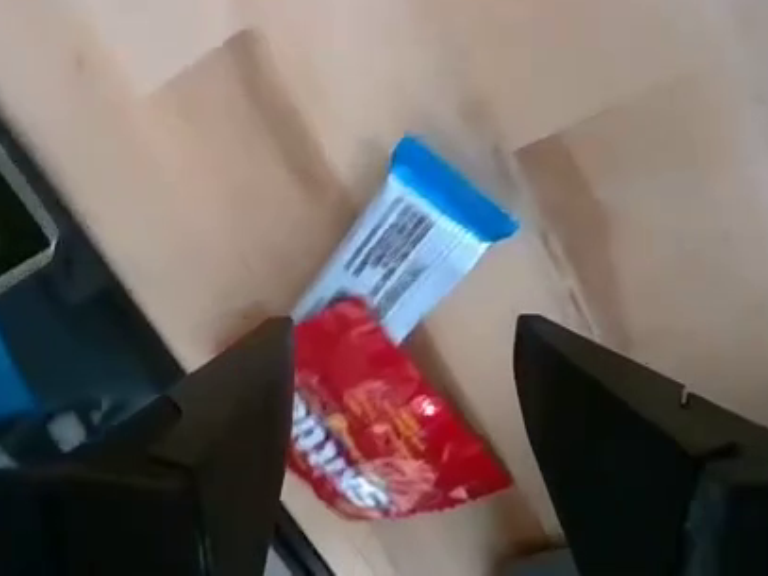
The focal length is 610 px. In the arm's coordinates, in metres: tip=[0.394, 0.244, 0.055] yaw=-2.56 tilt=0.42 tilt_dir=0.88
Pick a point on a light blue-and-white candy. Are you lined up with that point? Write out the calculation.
Light blue-and-white candy: at (414, 240)
Spot straight below the gripper: (476, 231)
Error right in the image ≈ -0.015 m
Error up in the image ≈ -0.005 m
Image right, in the arm's axes = (cos(yaw), sin(yaw)) = (cos(-2.56), sin(-2.56)) = (-0.836, -0.549)
Image up, in the arm's axes = (-sin(yaw), cos(yaw)) = (0.549, -0.836)
Move = error right · image right + error up · image up = -0.015 · (-0.836, -0.549) + (-0.005) · (0.549, -0.836) = (0.010, 0.012) m
New position = tip + move = (0.394, 0.244) + (0.010, 0.012) = (0.404, 0.256) m
Length of the move = √(0.010² + 0.012²) = 0.016 m
Lined up (within 0.02 m)? 0.016 < 0.02, so yes
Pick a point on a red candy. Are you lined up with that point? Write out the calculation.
Red candy: at (372, 431)
Spot straight below the gripper: (476, 231)
Error right in the image ≈ -0.025 m
Error up in the image ≈ -0.072 m
Image right, in the arm's axes = (cos(yaw), sin(yaw)) = (cos(-2.56), sin(-2.56)) = (-0.836, -0.549)
Image up, in the arm's axes = (-sin(yaw), cos(yaw)) = (0.549, -0.836)
Move = error right · image right + error up · image up = -0.025 · (-0.836, -0.549) + (-0.072) · (0.549, -0.836) = (-0.019, 0.074) m
New position = tip + move = (0.394, 0.244) + (-0.019, 0.074) = (0.375, 0.318) m
Length of the move = √((-0.019)² + 0.074²) = 0.076 m
Lined up (within 0.02 m)? 0.076 ≥ 0.02, so no
